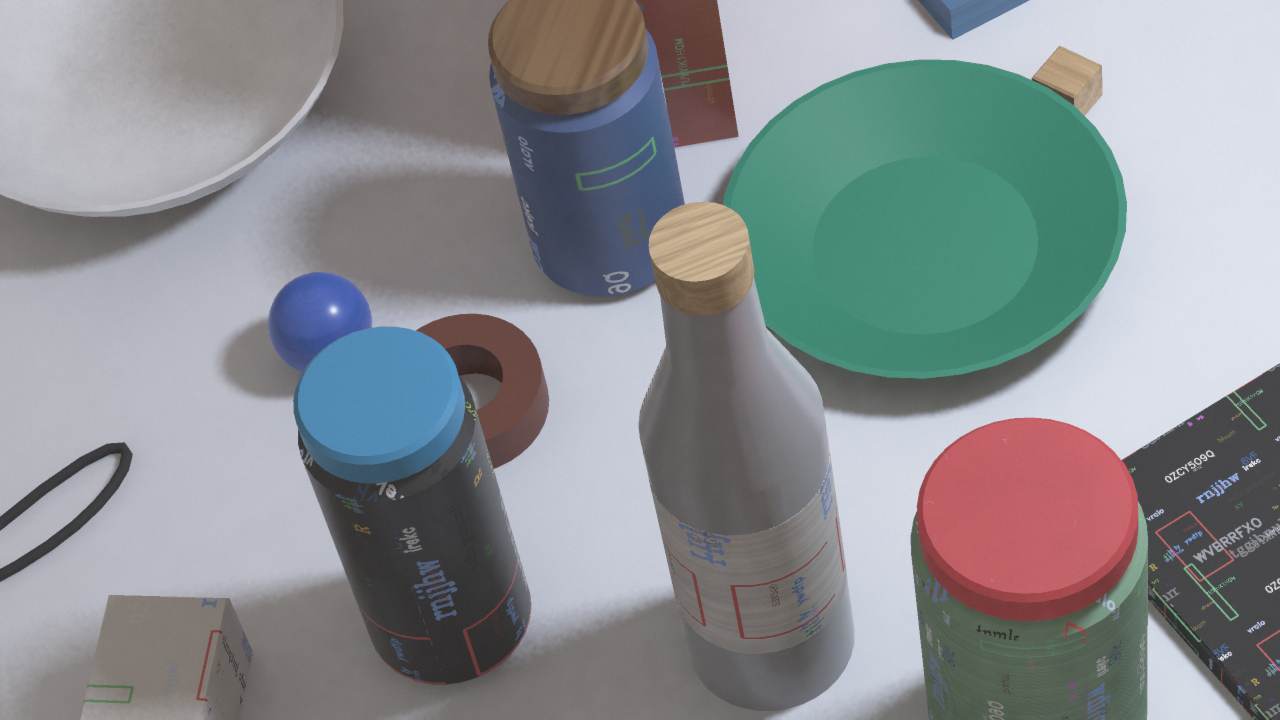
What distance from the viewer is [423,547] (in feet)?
3.458

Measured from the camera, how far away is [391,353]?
3.408ft

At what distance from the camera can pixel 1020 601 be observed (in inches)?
37.86

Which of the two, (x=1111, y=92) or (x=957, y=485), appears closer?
(x=957, y=485)

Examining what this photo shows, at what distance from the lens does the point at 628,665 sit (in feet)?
3.698

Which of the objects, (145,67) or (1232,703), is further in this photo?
(145,67)

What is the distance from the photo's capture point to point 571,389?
1202 mm

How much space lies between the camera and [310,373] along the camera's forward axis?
3.406ft

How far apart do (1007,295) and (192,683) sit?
0.339 meters

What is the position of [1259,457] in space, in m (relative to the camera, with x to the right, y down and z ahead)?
(0.222, 0.035, 1.132)

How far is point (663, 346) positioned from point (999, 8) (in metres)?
0.207

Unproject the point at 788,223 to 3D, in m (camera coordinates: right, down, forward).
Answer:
(0.058, -0.053, 1.223)

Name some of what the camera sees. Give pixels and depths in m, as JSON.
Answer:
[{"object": "bottle", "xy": [741, 477], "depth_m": 0.994}]

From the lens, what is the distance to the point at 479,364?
1.206 metres

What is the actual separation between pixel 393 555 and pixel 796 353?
0.695ft

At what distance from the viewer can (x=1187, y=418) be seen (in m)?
1.158

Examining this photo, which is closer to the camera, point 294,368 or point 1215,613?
point 1215,613

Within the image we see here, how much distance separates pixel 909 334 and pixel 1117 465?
0.217 metres
